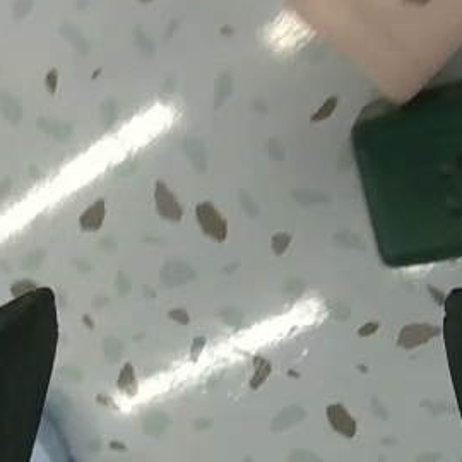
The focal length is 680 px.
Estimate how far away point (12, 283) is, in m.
0.357
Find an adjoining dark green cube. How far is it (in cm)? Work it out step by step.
Position in the image: (444, 168)
Edge pixels: (429, 95), (460, 255)
Apparent size = √((460 − 429)² + (255 − 95)²) = 163 px
Actual size ≈ 5.7 cm
Distance = focal length × actual size / apparent size = 680 × 5.7 / 163 = 23.8 cm
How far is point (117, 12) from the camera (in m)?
0.298
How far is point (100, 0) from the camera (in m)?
0.298
